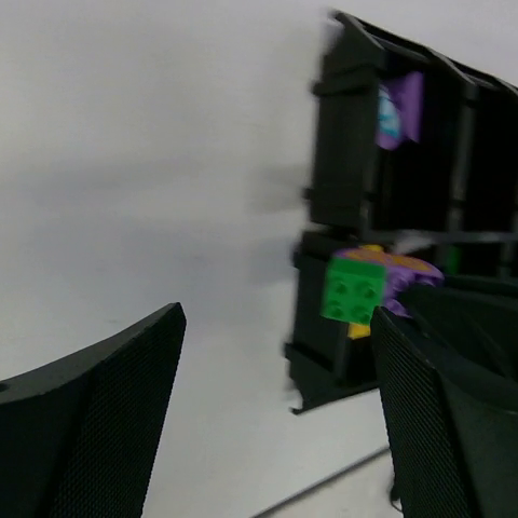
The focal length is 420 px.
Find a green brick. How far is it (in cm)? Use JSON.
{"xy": [354, 283], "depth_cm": 23.0}
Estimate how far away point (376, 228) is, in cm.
32.6
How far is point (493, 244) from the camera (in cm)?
46.2
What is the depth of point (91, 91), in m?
0.263
